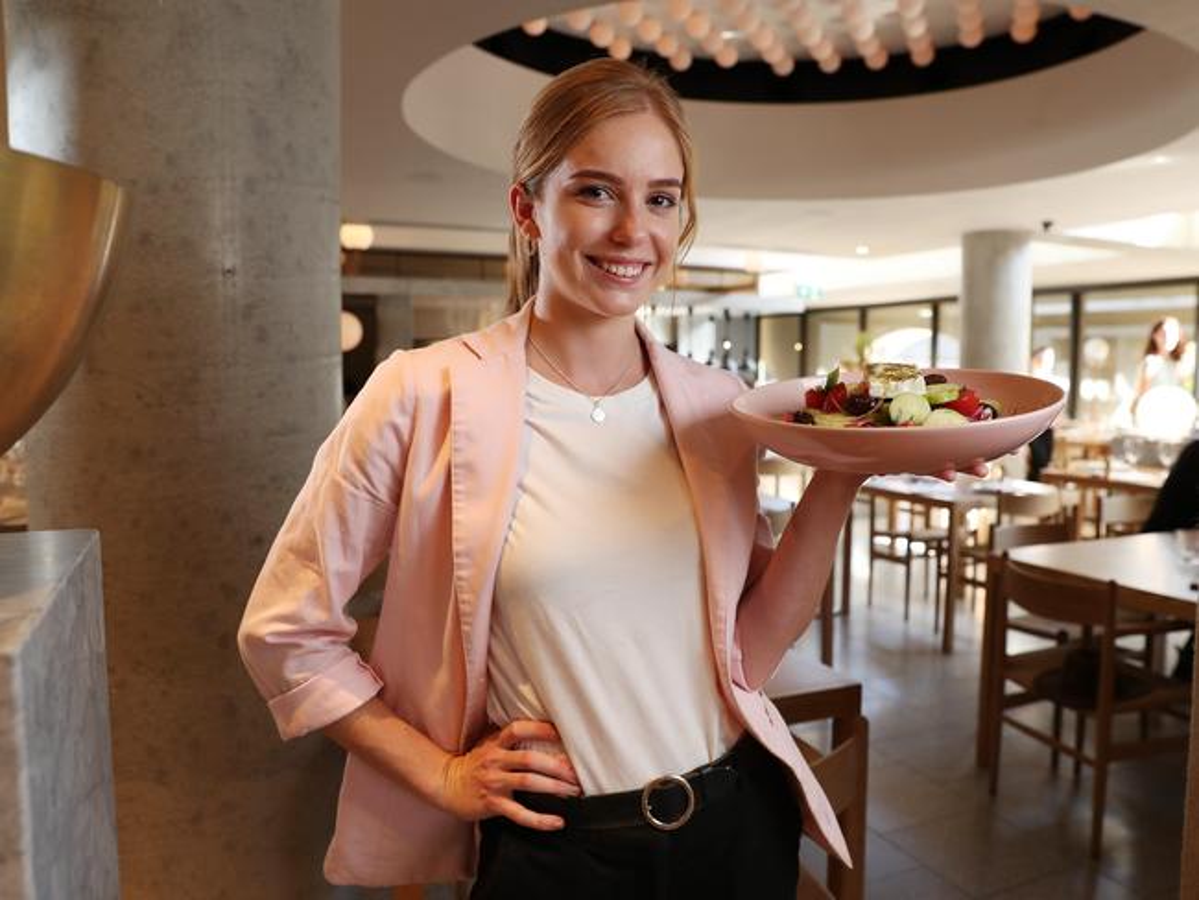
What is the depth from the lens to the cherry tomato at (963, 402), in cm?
110.4
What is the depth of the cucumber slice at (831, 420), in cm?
111.4
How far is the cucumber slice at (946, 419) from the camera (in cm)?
106.2
